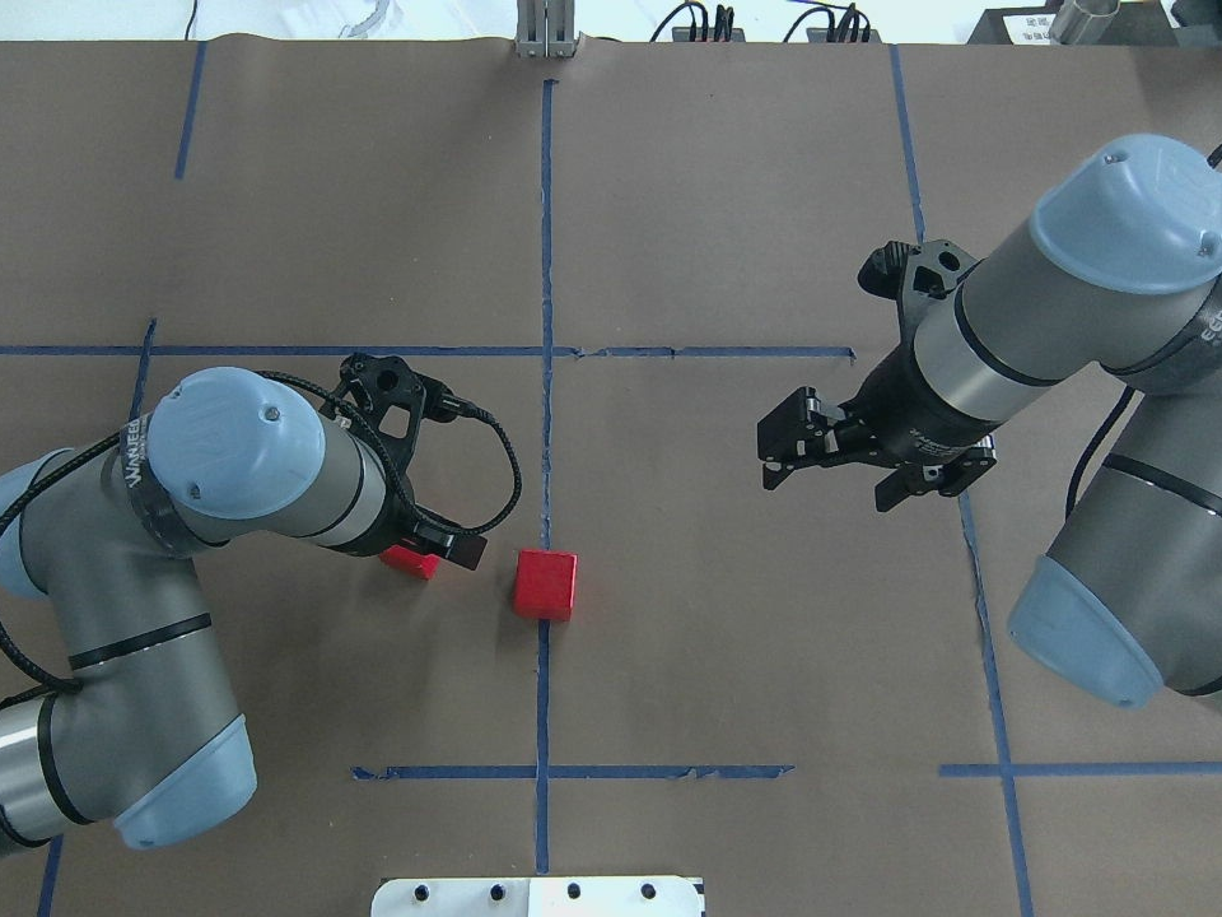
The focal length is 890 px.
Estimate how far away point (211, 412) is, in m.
0.446
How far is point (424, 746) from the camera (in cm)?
76.2
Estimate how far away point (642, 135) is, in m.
0.991
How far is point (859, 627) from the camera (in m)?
0.801
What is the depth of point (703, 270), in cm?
93.0
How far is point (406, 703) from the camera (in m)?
0.774
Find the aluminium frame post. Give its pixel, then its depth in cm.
(542, 28), 99.3 cm
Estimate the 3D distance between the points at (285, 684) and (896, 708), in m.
0.536
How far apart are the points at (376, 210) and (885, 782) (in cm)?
74.8
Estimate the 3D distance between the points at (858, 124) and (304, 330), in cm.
64.8
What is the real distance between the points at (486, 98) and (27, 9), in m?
0.688
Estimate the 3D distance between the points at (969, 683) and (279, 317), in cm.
74.3
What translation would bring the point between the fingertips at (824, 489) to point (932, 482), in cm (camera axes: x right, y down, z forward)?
6.6, -0.7, -3.8
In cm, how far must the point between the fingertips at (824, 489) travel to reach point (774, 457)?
8.4
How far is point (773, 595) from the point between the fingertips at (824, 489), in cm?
17.8
